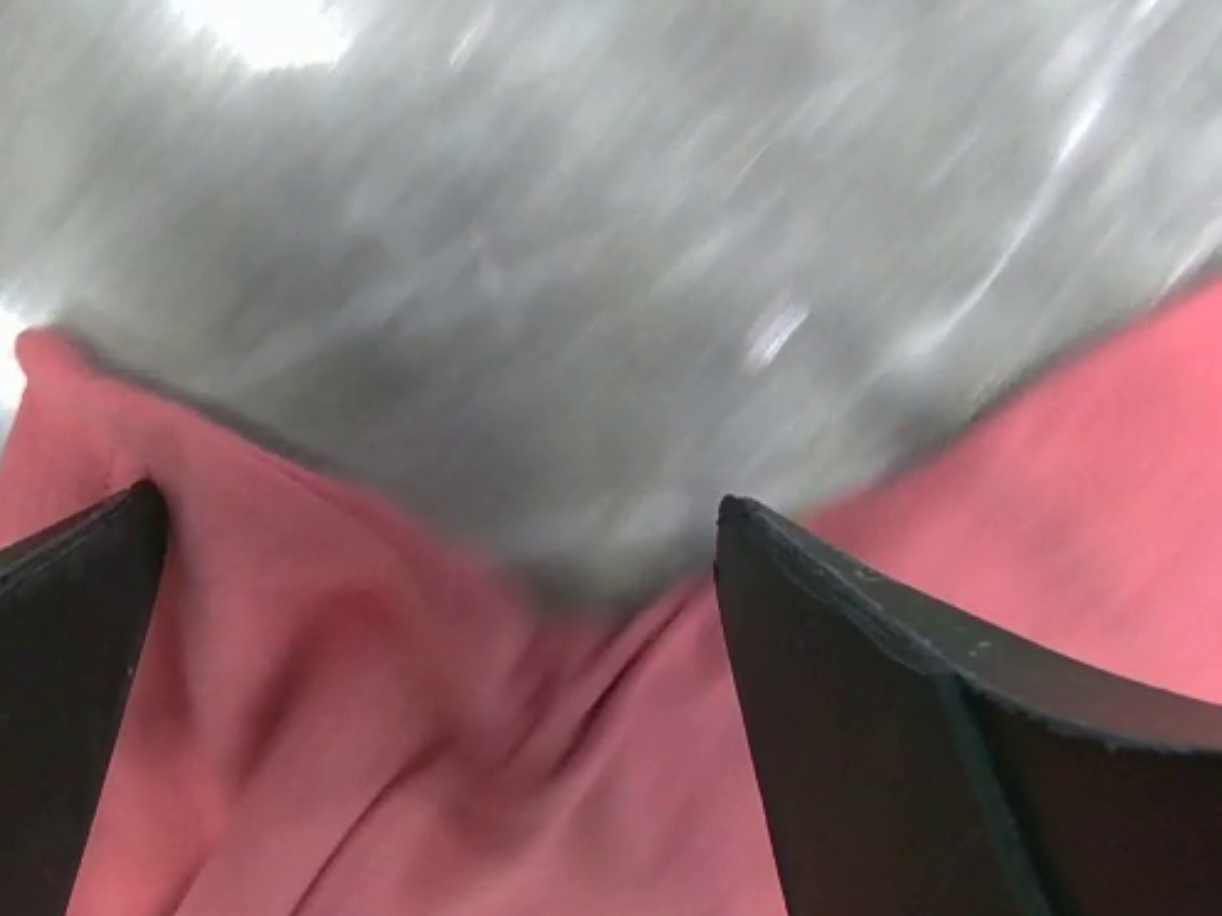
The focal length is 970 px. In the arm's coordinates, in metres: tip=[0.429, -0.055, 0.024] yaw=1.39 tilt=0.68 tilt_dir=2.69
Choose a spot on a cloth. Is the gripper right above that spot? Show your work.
Cloth: pixel (386, 776)
Going straight down, the gripper lands at: (423, 491)
Offset right in the picture ≈ -0.008 m
Offset up in the picture ≈ -0.052 m
Picture right, in the arm's axes = (cos(yaw), sin(yaw)) = (cos(1.39), sin(1.39)) = (0.180, 0.984)
Picture up, in the arm's axes = (-sin(yaw), cos(yaw)) = (-0.984, 0.180)
Move = offset right × picture right + offset up × picture up = -0.008 × (0.180, 0.984) + (-0.052) × (-0.984, 0.180) = (0.050, -0.017) m
Goal = tip + move = (0.429, -0.055) + (0.050, -0.017) = (0.479, -0.072) m
Length of the move = √(0.050² + (-0.017)²) = 0.053 m
Lined up (within 0.02 m)? 0.053 ≥ 0.02, so no
